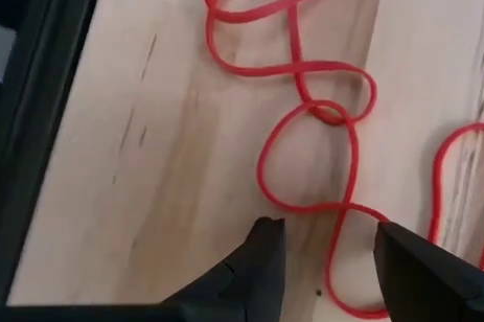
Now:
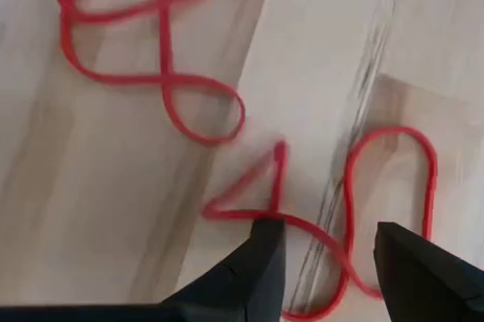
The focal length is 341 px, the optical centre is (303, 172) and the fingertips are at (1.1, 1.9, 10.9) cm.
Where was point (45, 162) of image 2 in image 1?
[196, 156]
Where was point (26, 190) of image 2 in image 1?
[181, 184]
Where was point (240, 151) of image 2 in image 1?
[374, 131]
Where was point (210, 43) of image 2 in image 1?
[335, 33]
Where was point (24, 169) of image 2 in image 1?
[178, 164]
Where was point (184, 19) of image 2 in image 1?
[309, 15]
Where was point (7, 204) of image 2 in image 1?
[165, 198]
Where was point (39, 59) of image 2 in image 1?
[187, 59]
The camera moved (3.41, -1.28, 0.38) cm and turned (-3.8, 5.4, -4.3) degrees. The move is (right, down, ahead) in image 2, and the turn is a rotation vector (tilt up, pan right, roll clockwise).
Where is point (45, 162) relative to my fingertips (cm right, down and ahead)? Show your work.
Match in image 1: (196, 156)
Lens distortion: small
Corrected for the turn = (196, 156) rotated by (3.8, -5.4, 4.3) degrees = (161, 123)
Parallax in x = 161 - 45 = 116 px
Pixels from centre = 161 - 303 = -142 px
Depth = (focal length * move right - pixels from centre * move ahead) / parallax = (341 * 3.41 - (-142) * 0.38) / 116 = (1162.81 - (-53.96)) / 116 = 1216.77 / 116 = 10.5 cm
Right of the camera = (x - centre x) * depth / focal length = (45 - 303) * 10.5 / 341 = -7.9 cm
Down from the camera = (y - centre y) * depth / focal length = (162 - 172) * 10.5 / 341 = -0.3 cm
Offset = (right, down, depth) - fingertips = (-7.9, -0.3, 10.5) - (1.1, 1.9, 10.9) = (-9.0, -2.2, -0.4) cm
Between the fingers? no
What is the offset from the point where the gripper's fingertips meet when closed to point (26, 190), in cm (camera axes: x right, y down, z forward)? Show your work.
Match in image 1: (181, 184)
Lens distortion: small
Corrected for the turn = (181, 184) rotated by (3.8, -5.4, 4.3) degrees = (144, 151)
Parallax in x = 144 - 26 = 118 px
Pixels from centre = 144 - 303 = -159 px
Depth = (focal length * move right - pixels from centre * move ahead) / parallax = (341 * 3.41 - (-159) * 0.38) / 118 = (1162.81 - (-60.42)) / 118 = 1223.23 / 118 = 10.4 cm
Right of the camera = (x - centre x) * depth / focal length = (26 - 303) * 10.4 / 341 = -8.4 cm
Down from the camera = (y - centre y) * depth / focal length = (190 - 172) * 10.4 / 341 = 0.5 cm
Offset = (right, down, depth) - fingertips = (-8.4, 0.5, 10.4) - (1.1, 1.9, 10.9) = (-9.5, -1.4, -0.5) cm
Between the fingers? no
